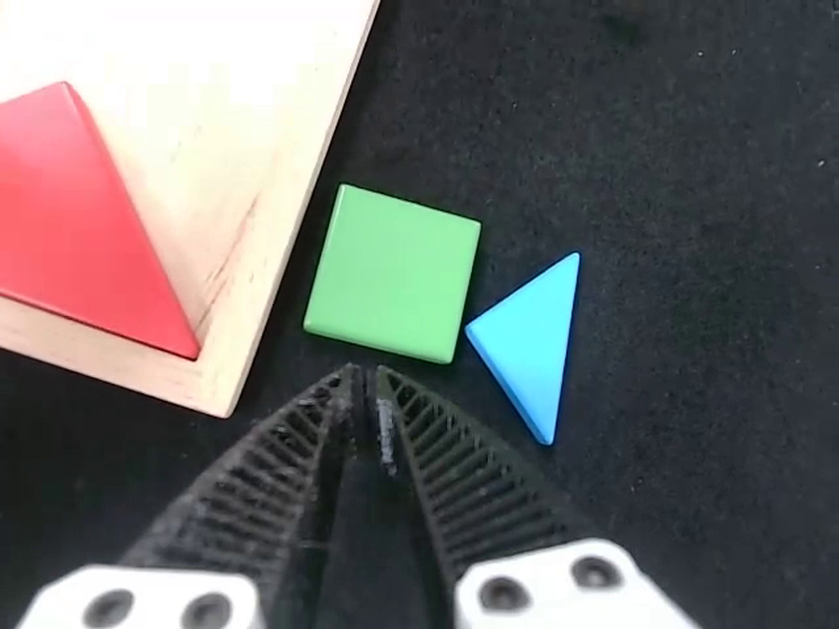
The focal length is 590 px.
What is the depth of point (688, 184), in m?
0.170
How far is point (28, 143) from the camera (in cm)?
13.5
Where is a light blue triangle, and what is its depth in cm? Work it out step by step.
Pixel: (531, 346)
Edge pixels: (467, 335), (567, 350)
Span in pixels = sqrt((567 - 467)**2 + (350 - 335)**2) = 101 px
Real span ~ 2.5 cm
Distance from the camera = focal length * real span / span in pixels = 590 * 2.5 / 101 = 14.6 cm
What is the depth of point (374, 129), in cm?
15.9
